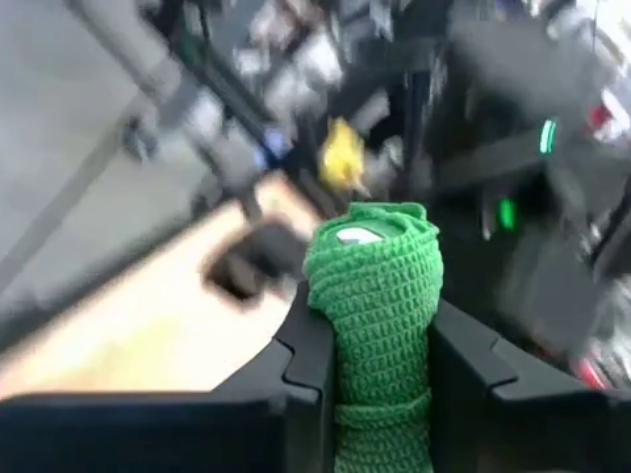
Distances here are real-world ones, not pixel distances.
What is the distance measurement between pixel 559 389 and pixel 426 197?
15.4cm

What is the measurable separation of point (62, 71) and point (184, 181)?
20.61 inches

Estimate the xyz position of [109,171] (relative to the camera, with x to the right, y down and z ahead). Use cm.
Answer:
(-63.4, -20.1, 133.2)

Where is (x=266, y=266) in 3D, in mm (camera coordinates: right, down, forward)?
(-20, 12, 180)

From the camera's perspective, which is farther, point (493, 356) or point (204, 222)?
point (204, 222)

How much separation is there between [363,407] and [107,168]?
1.430 m

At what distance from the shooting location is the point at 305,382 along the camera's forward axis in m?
0.061

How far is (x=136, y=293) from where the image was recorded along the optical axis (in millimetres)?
334

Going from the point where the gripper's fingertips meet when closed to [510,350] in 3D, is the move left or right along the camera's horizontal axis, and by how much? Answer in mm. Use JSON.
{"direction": "right", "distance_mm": 19}

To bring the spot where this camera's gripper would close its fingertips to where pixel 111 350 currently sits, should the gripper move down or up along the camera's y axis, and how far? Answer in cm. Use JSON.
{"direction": "down", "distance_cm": 6.0}

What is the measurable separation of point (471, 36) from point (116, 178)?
4.426 feet

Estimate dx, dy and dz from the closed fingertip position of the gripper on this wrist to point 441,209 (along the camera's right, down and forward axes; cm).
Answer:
(4.6, -3.1, 9.1)

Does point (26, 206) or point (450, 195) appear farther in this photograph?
point (26, 206)

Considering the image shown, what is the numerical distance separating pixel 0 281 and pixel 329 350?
3.745ft

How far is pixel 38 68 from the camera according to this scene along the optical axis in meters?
1.358

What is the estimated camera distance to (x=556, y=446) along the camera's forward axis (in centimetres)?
4.5

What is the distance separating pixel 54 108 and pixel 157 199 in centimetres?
40.2

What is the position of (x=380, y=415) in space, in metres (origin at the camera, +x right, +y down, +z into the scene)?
(0.012, 0.033, 0.079)

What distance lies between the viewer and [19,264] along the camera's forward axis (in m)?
1.012

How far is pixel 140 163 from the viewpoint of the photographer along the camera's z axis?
1425 mm

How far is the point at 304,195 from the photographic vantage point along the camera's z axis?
1.869 ft

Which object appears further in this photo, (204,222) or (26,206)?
(26,206)

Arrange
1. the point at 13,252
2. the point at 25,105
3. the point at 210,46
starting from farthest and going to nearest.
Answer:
the point at 25,105
the point at 13,252
the point at 210,46

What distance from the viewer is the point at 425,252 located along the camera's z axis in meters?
0.085

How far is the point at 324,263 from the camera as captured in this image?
0.085 meters

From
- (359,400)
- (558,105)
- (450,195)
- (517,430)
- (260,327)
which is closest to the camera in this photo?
(517,430)

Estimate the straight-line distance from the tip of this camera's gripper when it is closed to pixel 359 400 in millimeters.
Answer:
31
